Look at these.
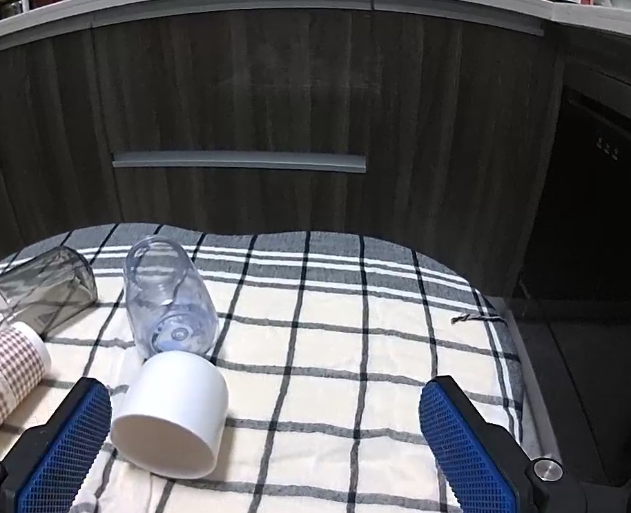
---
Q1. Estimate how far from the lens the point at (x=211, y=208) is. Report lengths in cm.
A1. 97.5

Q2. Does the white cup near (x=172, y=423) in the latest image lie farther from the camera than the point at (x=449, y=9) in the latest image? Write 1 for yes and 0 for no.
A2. 0

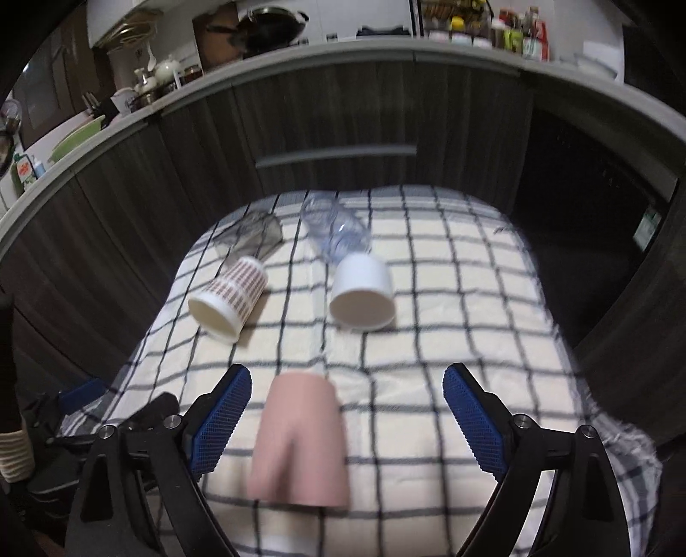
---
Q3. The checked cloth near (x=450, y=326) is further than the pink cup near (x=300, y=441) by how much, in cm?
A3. 11.7

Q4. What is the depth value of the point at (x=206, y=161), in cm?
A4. 85.3

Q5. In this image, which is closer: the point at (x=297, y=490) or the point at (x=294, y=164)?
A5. point at (x=297, y=490)

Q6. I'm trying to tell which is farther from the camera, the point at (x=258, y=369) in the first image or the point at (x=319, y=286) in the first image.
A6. point at (x=319, y=286) in the first image

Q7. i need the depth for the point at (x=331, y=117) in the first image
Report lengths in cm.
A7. 84.5

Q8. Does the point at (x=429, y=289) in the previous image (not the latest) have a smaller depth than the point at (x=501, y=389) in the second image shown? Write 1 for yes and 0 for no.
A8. 0

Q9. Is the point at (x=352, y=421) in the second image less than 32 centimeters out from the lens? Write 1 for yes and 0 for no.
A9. 1

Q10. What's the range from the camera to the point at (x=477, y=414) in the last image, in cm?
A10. 7.7

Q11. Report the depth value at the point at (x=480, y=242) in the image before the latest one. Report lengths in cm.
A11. 96.5

